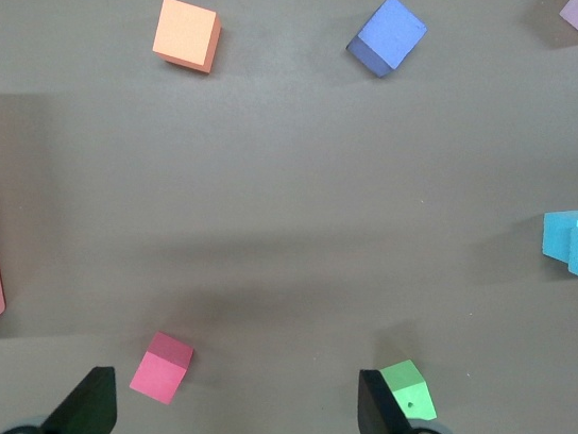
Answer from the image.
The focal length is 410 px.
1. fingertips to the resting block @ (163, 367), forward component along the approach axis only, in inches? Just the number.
14.2
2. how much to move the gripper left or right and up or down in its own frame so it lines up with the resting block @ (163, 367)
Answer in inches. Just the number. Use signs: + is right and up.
[-4.9, -6.3]
